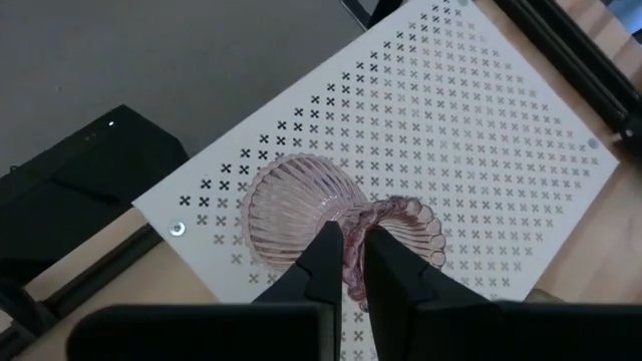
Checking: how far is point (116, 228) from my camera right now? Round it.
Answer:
31 centimeters
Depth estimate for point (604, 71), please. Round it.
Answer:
52 centimeters
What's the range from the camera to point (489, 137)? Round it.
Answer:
26 centimeters
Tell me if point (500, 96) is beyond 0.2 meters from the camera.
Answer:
Yes
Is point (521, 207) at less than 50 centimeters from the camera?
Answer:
Yes
